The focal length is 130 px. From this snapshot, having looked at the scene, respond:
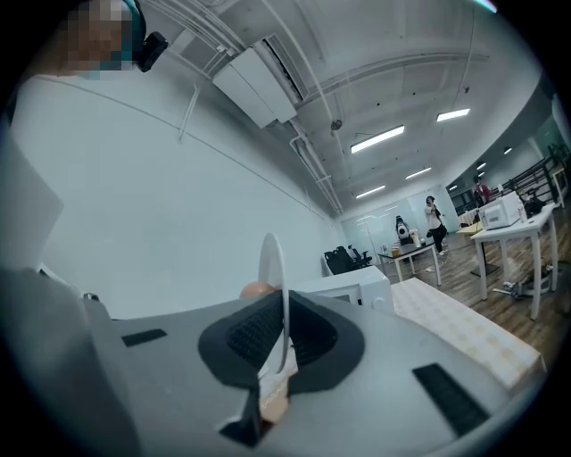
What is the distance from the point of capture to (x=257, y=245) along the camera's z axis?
1.080 metres

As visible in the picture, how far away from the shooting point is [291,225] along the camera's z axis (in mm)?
1787

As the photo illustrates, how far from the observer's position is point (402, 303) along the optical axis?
0.524 metres

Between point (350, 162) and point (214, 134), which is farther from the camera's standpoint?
point (350, 162)

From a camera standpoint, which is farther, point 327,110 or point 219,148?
point 327,110

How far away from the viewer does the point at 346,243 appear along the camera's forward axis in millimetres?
5343

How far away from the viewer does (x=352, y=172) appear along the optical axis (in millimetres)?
4562

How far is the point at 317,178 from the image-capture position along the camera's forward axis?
9.224ft

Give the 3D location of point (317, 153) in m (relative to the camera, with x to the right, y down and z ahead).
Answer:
(0.841, -1.972, 3.273)

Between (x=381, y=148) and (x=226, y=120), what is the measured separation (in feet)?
14.440

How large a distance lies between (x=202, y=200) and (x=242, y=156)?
2.614ft

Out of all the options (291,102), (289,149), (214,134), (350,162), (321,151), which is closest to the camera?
(214,134)

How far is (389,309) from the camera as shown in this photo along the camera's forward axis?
0.314 meters

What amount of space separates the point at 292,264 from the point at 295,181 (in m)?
1.894

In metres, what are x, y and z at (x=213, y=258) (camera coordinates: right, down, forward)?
(-0.407, 0.177, 0.703)

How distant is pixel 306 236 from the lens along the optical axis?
2.140 metres

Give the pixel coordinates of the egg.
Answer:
(255,289)

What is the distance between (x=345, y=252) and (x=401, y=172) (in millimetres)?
4050
